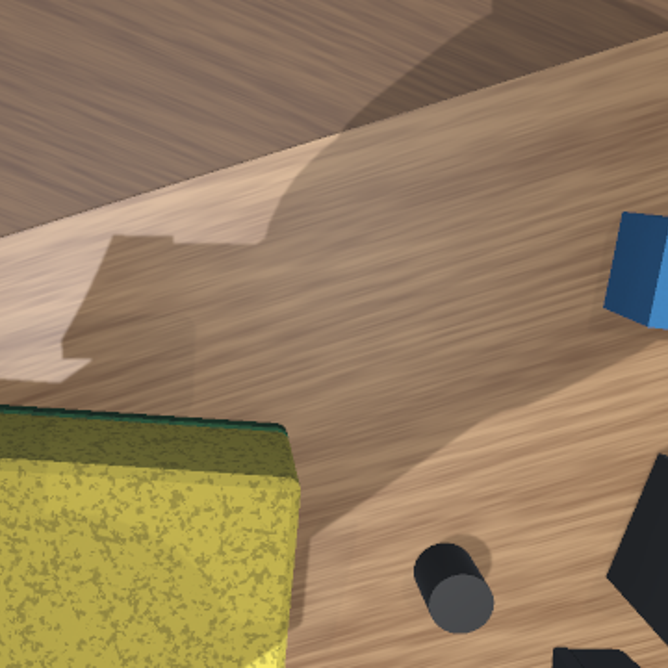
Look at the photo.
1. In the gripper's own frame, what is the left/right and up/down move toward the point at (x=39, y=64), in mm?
left by 36, up by 86
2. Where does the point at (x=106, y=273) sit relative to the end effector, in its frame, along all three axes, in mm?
left by 21, up by 37, forward by 108
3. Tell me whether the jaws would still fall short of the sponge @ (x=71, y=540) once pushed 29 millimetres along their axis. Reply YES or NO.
YES.
